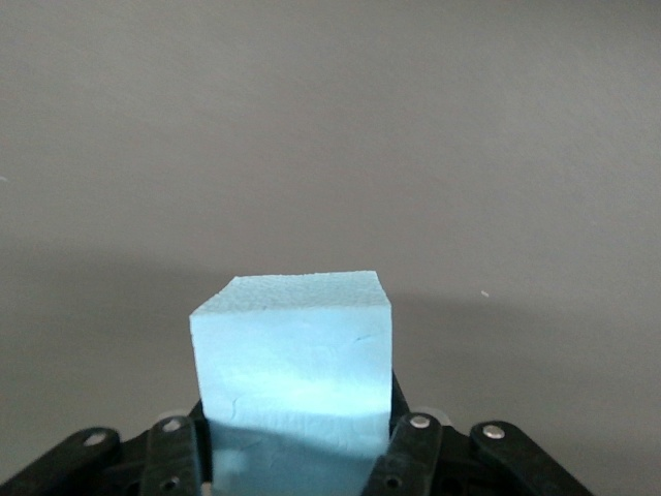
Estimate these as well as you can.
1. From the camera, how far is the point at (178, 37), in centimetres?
I'd say 31.6cm.
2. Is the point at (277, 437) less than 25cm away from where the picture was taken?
Yes
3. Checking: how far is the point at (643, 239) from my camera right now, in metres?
Approximately 0.347m.
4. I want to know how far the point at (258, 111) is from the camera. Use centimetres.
Roughly 32.6cm from the viewpoint.
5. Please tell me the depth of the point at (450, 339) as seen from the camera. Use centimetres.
About 36.3cm from the camera.
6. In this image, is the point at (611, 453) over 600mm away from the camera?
No
